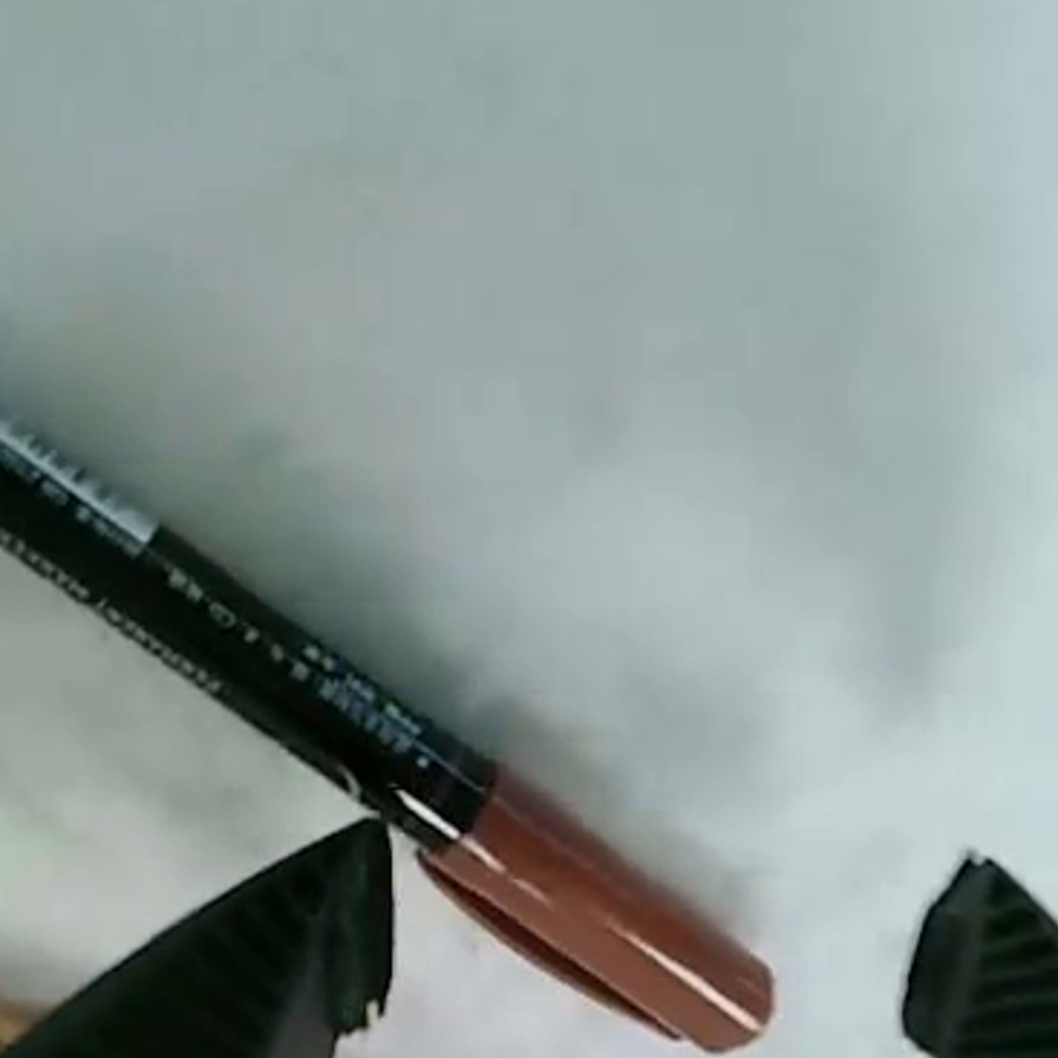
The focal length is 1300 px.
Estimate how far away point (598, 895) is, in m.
0.160
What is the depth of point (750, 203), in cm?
13.9
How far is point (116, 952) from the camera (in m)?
0.172
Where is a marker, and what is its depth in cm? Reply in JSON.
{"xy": [500, 848], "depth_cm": 15.6}
